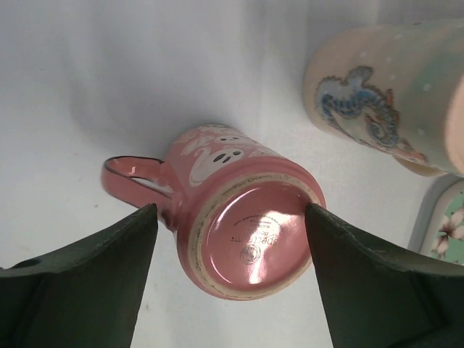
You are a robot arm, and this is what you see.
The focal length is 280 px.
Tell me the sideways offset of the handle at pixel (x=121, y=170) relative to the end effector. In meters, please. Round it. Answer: The left-right offset of the handle at pixel (x=121, y=170) with respect to the end effector is 0.08m to the left.
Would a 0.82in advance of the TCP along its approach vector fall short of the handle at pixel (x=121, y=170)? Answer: yep
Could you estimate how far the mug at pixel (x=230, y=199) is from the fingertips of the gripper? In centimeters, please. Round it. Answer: The straight-line distance between the gripper tips and the mug at pixel (x=230, y=199) is 2cm.
